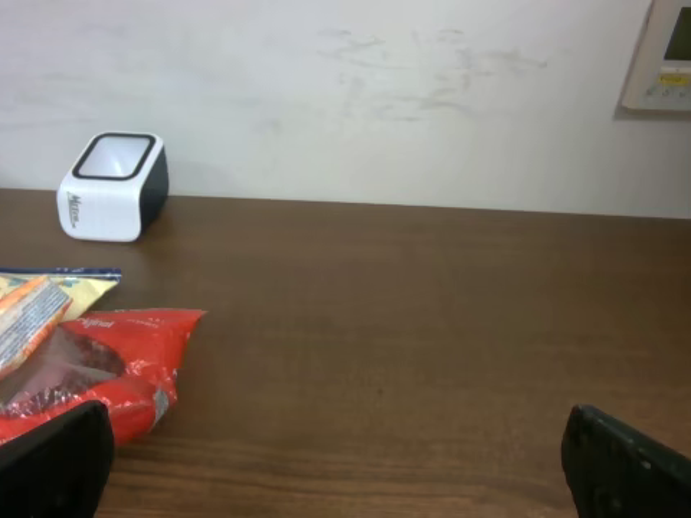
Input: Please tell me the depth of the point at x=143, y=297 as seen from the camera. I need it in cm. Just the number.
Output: 42.1
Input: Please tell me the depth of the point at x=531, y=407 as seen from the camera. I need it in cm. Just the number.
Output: 33.0
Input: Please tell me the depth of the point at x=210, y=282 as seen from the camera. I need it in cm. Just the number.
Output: 44.5
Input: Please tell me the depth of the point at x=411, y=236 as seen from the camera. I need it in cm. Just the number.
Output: 55.3
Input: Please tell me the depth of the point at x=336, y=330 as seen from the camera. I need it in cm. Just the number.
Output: 39.4
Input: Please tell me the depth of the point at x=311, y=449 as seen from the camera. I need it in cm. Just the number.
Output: 29.0
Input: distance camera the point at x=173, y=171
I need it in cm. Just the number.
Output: 61.5
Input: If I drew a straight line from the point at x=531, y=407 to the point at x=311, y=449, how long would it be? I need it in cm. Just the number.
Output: 15.8
